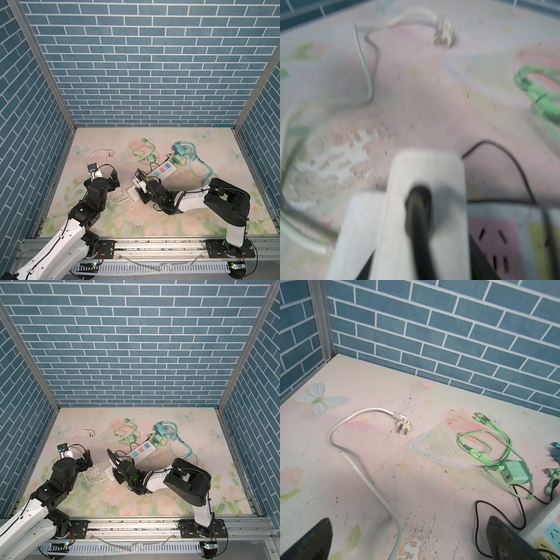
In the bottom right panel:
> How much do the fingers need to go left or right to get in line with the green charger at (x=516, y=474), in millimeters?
222 millimeters to the right
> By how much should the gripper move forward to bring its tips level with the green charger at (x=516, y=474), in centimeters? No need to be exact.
18 centimeters
